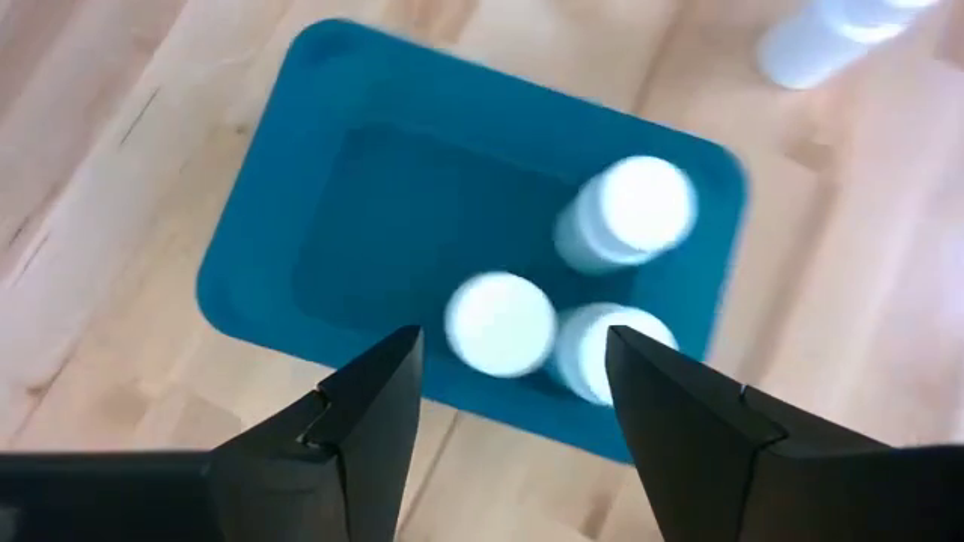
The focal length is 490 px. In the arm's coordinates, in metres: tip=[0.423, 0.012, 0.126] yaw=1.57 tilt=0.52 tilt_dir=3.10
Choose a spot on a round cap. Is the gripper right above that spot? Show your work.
Round cap: pixel (500, 313)
Where the gripper would land: (505, 349)
Offset right in the image ≈ -0.002 m
Offset up in the image ≈ 0.012 m
Image right, in the arm's axes = (cos(yaw), sin(yaw)) = (cos(1.57), sin(1.57)) = (0.001, 1.000)
Image up, in the arm's axes = (-sin(yaw), cos(yaw)) = (-1.000, 0.001)
Move = offset right · image right + offset up · image up = -0.002 · (0.001, 1.000) + 0.012 · (-1.000, 0.001) = (-0.012, -0.002) m
Goal = tip + move = (0.423, 0.012) + (-0.012, -0.002) = (0.411, 0.010) m
Distance to move = √((-0.012)² + (-0.002)²) = 0.012 m
Lined up (within 0.02 m)? 0.012 < 0.02, so yes
